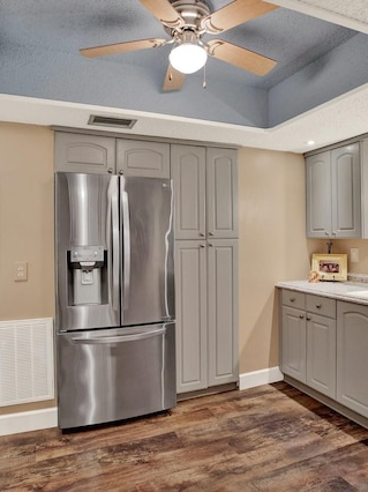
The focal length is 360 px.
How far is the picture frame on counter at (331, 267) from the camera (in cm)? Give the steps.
Edge pixels: (311, 267), (347, 267)
Real size ≈ 35.3 cm
Apparent size = 347 - 311 = 36 px
Distance from the camera = focal length · real size / apparent size = 360 · 35.3 / 36 = 353.0 cm
